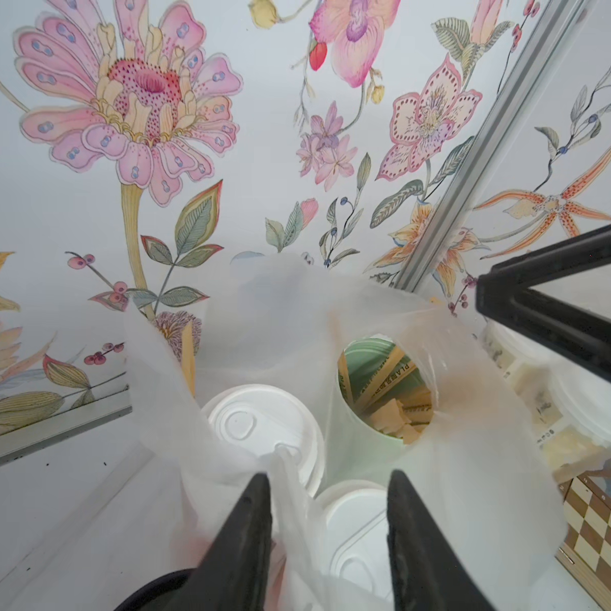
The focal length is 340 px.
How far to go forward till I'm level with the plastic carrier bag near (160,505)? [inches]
5.7 inches
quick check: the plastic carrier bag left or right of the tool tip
Left
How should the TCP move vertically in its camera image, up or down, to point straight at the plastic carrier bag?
Down
